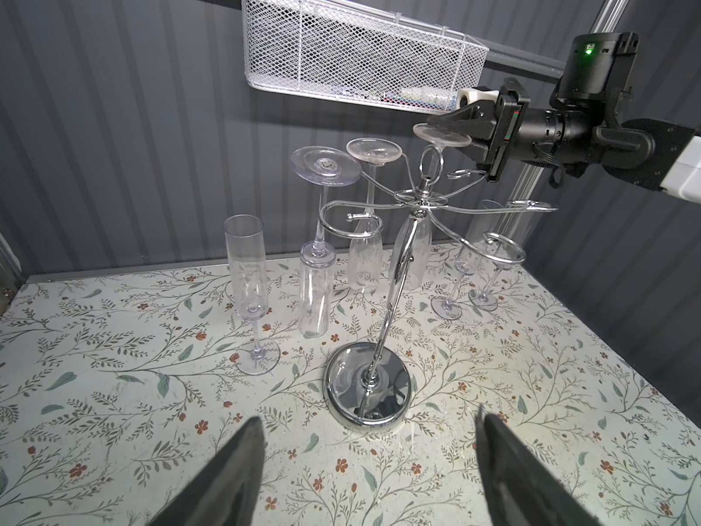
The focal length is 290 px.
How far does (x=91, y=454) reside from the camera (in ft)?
1.259

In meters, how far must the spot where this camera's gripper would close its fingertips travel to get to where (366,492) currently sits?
0.366

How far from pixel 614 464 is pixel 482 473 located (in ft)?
1.870

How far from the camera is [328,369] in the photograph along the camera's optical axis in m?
0.486

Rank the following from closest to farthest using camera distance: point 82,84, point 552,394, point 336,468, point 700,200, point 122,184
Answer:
point 700,200 → point 336,468 → point 82,84 → point 552,394 → point 122,184

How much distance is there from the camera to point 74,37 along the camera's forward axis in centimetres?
43.6

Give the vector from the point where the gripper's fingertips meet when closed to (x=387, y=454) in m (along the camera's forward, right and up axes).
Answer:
(0.324, 0.049, -0.204)

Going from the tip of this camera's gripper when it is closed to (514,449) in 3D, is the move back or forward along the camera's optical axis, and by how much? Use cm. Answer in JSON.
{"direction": "back", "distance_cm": 2.2}

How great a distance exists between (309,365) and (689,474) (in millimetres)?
643

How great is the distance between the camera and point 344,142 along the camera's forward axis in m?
0.638

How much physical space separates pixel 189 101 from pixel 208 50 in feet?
0.270

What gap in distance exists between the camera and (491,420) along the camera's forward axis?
3.32 inches

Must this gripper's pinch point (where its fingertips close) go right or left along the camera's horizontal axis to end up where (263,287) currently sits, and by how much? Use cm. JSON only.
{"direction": "left", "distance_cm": 12.4}

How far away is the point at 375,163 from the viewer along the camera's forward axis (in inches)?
13.94

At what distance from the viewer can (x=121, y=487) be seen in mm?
362

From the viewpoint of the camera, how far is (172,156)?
1.829 ft

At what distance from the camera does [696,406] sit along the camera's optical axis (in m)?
0.552

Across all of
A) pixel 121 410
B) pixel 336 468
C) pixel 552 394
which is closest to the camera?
pixel 336 468

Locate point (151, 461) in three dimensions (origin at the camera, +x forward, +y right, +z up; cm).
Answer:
(38.5, -24.6, -23.1)

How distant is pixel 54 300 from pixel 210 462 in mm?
666

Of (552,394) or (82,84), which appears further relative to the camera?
(552,394)

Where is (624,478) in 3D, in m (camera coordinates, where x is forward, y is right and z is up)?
(0.424, 0.424, -0.311)

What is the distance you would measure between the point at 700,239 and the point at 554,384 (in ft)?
1.289

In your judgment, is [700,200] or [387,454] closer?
[700,200]

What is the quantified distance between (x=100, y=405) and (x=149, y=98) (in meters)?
0.436

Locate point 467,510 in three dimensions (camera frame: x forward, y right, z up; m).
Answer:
(0.376, 0.155, -0.304)
